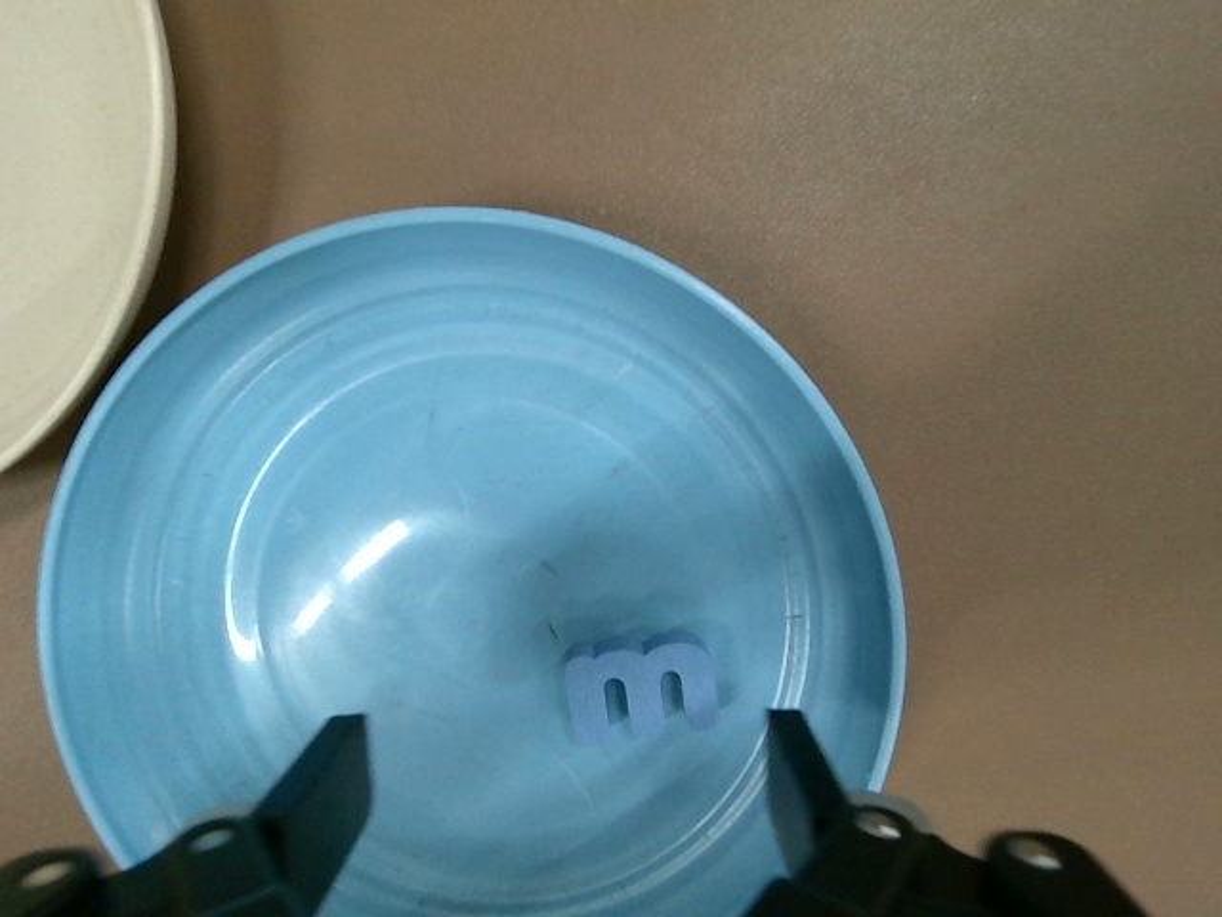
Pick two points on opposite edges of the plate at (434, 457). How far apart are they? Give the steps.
Actual size: about 19.1 cm
Opposite edges: (44, 564), (894, 559)
Size in pixels = sqrt((894 - 44)^2 + (564 - 559)^2) = 850 px
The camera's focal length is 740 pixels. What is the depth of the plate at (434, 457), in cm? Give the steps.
Distance = focal length * actual size / size in pixels = 740 * 19.1 / 850 = 16.6 cm
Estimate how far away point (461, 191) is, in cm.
18.0
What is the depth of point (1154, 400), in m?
0.178
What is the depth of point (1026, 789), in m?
0.191
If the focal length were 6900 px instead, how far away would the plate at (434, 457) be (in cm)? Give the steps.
Distance = focal length * actual size / size in pixels = 6900 * 19.1 / 850 = 155.0 cm
